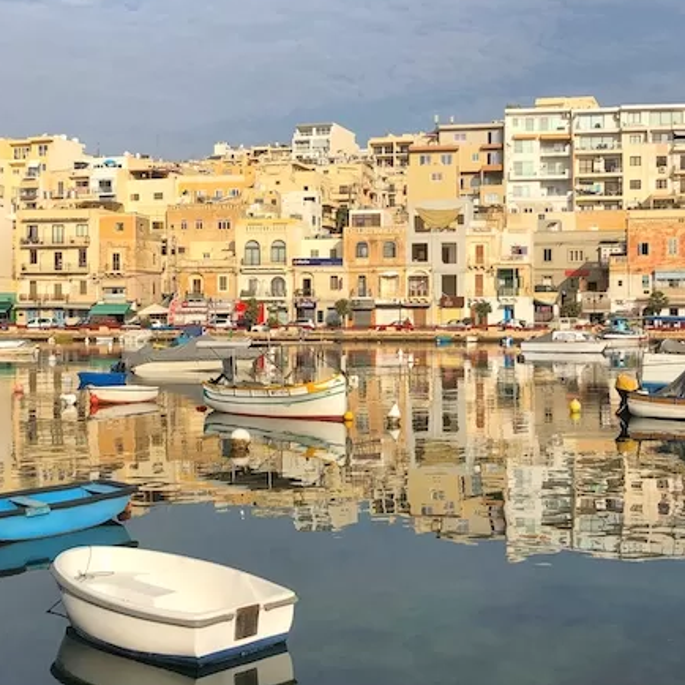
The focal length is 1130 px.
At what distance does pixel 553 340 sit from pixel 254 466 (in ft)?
138

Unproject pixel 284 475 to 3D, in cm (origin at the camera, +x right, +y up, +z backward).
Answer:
(-119, -275, -2324)

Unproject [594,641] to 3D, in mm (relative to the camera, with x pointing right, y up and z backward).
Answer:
(2749, -3266, -12333)

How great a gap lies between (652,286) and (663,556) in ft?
216

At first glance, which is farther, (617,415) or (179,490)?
(617,415)

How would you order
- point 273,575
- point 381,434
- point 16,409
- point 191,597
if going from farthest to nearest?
point 16,409 > point 381,434 > point 273,575 > point 191,597

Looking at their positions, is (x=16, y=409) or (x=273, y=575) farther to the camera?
(x=16, y=409)

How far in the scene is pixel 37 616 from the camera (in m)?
13.6

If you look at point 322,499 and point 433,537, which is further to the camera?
point 322,499

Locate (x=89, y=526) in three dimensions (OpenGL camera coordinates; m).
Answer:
(-3.88, -2.82, -17.31)

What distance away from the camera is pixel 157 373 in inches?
1942

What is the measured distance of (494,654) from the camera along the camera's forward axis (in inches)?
473

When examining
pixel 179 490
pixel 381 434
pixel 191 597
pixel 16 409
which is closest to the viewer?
pixel 191 597

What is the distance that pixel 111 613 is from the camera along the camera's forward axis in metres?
11.6

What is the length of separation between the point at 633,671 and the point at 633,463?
13.2 m

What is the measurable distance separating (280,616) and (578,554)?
19.8 feet

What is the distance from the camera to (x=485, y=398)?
39.5 meters

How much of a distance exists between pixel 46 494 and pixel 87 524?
0.93 meters

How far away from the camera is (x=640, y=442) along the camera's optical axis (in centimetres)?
2764

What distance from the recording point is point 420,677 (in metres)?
11.3

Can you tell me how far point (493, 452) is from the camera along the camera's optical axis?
1032 inches

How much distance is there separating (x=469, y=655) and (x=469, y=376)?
38.0 meters

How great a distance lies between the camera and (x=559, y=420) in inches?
1293
